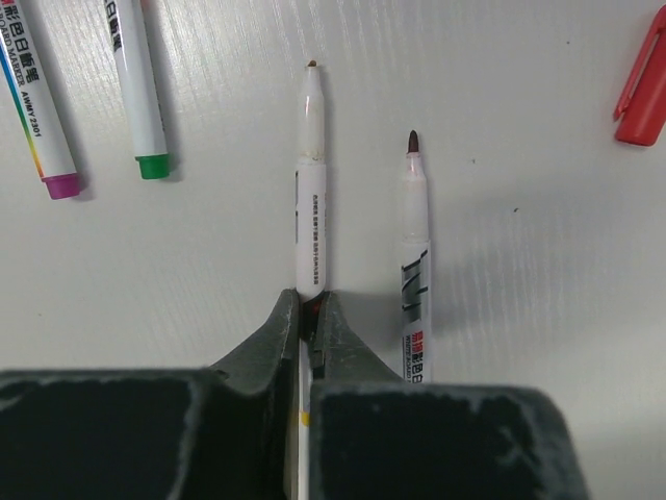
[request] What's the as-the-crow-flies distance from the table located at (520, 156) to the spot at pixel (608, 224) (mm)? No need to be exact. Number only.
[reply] 40
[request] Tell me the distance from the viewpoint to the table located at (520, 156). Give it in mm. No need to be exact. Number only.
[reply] 132
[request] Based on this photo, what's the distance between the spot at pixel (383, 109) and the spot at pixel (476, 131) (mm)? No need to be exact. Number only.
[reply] 31
